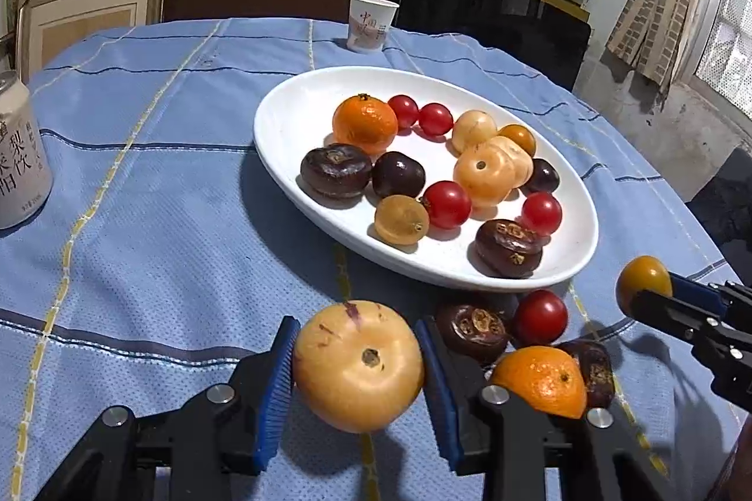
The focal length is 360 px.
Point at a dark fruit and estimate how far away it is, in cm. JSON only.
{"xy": [337, 171], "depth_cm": 19.6}
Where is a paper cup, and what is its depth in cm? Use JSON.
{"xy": [369, 13], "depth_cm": 42.9}
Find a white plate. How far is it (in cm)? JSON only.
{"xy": [295, 116], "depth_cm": 25.0}
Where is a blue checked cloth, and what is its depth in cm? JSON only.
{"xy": [164, 258], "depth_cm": 16.7}
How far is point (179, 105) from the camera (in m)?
0.280
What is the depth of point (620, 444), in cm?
5.2
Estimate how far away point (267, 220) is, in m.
0.203
